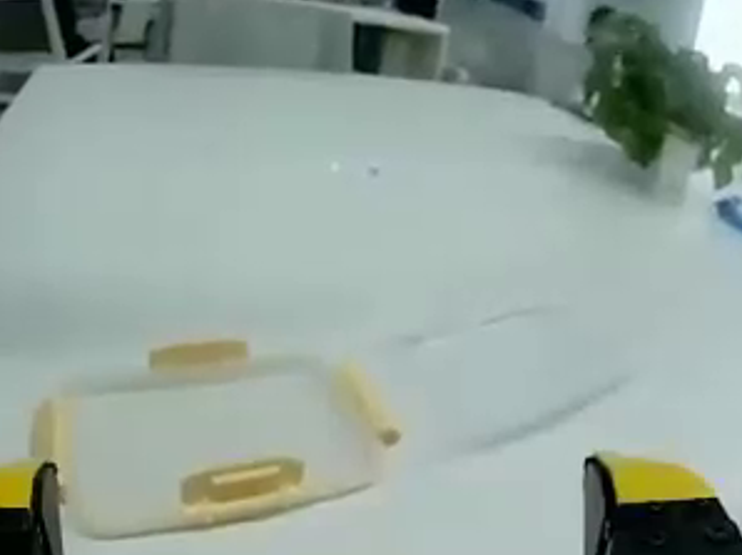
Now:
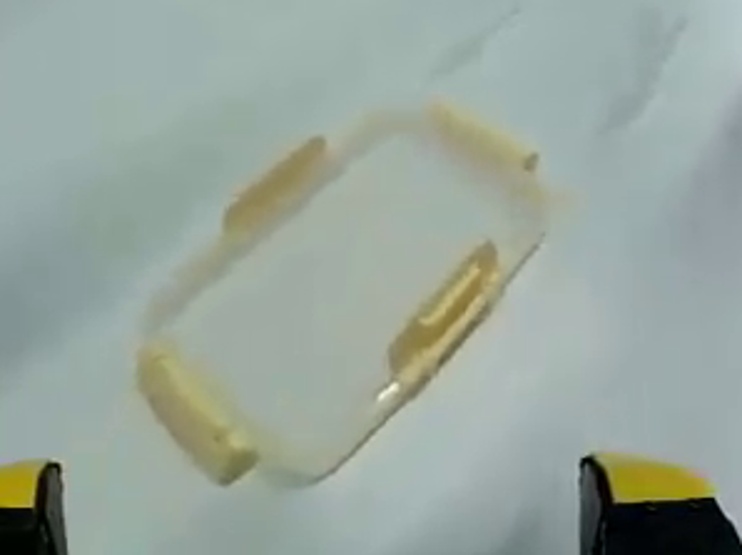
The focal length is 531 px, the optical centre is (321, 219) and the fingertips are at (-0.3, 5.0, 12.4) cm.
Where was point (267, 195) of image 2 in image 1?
[186, 360]
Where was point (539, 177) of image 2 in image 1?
[390, 451]
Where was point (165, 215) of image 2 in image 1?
[122, 335]
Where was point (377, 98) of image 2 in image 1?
[317, 341]
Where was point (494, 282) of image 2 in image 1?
[294, 493]
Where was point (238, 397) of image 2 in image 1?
[78, 459]
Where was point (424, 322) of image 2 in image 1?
[214, 479]
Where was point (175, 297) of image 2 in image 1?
[94, 386]
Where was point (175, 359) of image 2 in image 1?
[65, 416]
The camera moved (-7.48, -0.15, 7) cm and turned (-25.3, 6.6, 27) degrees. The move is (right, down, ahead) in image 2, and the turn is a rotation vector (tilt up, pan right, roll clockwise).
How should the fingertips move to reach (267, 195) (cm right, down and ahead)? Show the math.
In image 1: (186, 360)
Lens distortion: small
Without the rotation = (186, 360) rotated by (25.3, -6.6, -27) degrees = (152, 190)
Shift in x = 152 − 267 = -115 px
Pixels from centre = 152 − 321 = -169 px
Depth = (focal length × move right − pixels from centre × move ahead) ÷ shift = (531 × (-7.48) − (-169) × 7) ÷ (-115) = (-3971.88 − (-1183)) ÷ (-115) = -2788.88 ÷ (-115) = 24.3 cm
Right of the camera = (x − centre x) × depth ÷ focal length = (267 − 321) × 24.3 ÷ 531 = -2.5 cm
Down from the camera = (y − centre y) × depth ÷ focal length = (195 − 219) × 24.3 ÷ 531 = -1.1 cm
Offset = (right, down, depth) − fingertips = (-2.5, -1.1, 24.3) − (-0.3, 5.0, 12.4) = (-2.2, -6.1, 11.9) cm
Between the fingers? no
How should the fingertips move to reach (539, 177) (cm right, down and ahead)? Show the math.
In image 1: (390, 451)
Lens distortion: significant, but it mostly cancels in the depth
Without the rotation = (390, 451) rotated by (25.3, -6.6, -27) degrees = (364, 173)
Shift in x = 364 − 539 = -175 px
Pixels from centre = 364 − 321 = 43 px
Depth = (focal length × move right − pixels from centre × move ahead) ÷ shift = (531 × (-7.48) − 43 × 7) ÷ (-175) = (-3971.88 − 301) ÷ (-175) = -4272.88 ÷ (-175) = 24.4 cm
Right of the camera ≈ 10.6 cm
Down from the camera ≈ -2.0 cm
Offset = (right, down, depth) − fingertips = (10.6, -2.0, 24.4) − (-0.3, 5.0, 12.4) = (10.9, -7.0, 12.0) cm
Between the fingers? no
